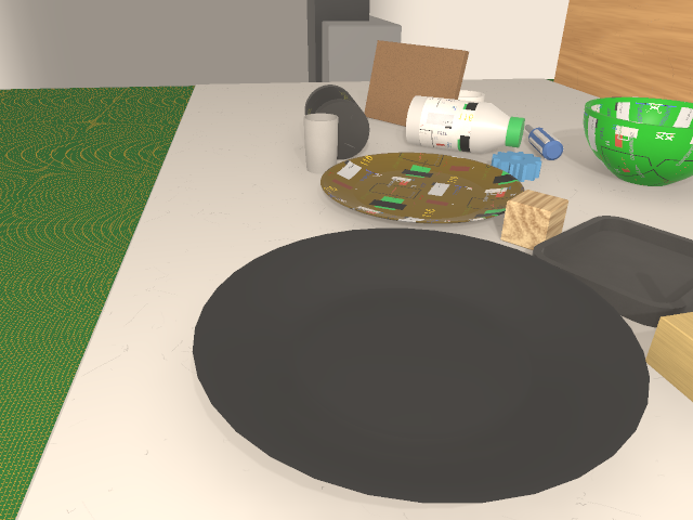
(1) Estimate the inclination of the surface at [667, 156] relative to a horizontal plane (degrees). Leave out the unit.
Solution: 66
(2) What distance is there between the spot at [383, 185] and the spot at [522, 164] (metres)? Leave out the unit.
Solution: 0.13
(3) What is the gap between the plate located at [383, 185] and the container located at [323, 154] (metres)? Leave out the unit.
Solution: 0.01
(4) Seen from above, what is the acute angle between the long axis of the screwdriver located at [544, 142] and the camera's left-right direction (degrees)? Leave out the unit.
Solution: 88
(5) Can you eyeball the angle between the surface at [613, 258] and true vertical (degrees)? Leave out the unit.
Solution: 90
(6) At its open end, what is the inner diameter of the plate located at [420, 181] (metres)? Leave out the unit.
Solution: 0.17
